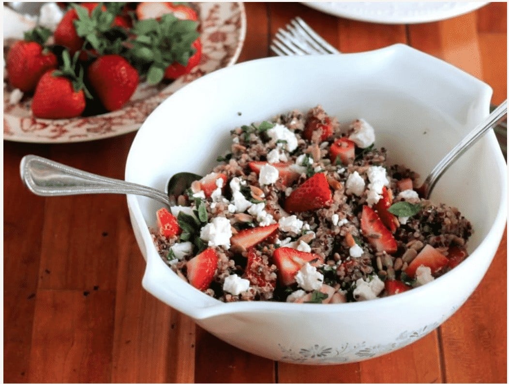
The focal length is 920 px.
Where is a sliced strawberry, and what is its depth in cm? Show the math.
Position in the image: (281, 168)
Endpoints: (249, 163), (298, 176)
Span in pixels = √((298 − 249)² + (176 − 163)²) = 51 px
Actual span ≈ 2.9 cm
Depth = focal length × actual span / span in pixels = 920 × 2.9 / 51 = 52.3 cm
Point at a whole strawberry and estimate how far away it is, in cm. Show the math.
Position in the image: (60, 91)
Endpoints: (45, 118), (77, 55)
Span in pixels = √((77 − 45)² + (118 − 55)²) = 71 px
Actual span ≈ 4.8 cm
Depth = focal length × actual span / span in pixels = 920 × 4.8 / 71 = 62.2 cm
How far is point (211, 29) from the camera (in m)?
0.67
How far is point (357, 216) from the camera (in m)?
0.51
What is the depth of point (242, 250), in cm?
49.1
